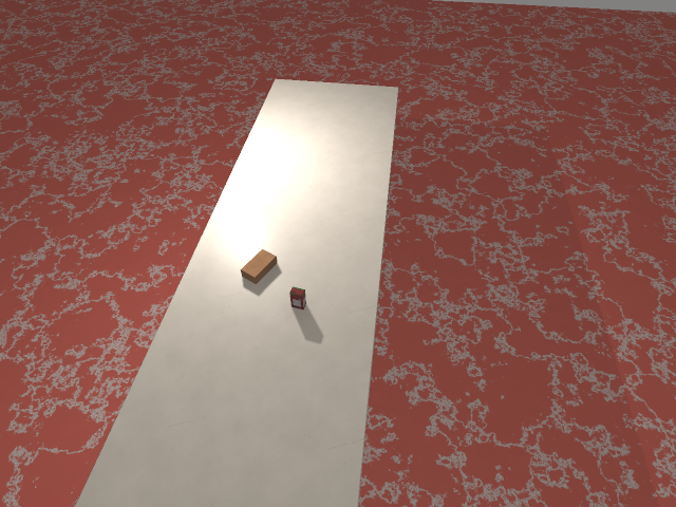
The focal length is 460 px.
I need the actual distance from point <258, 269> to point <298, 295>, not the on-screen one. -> 0.15 m.
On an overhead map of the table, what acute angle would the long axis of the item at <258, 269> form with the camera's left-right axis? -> 56 degrees.
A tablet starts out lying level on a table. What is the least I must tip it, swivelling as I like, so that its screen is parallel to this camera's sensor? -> 42 degrees.
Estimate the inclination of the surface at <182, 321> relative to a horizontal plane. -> 0 degrees.
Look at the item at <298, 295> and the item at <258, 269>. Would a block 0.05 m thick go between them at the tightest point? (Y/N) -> Y.
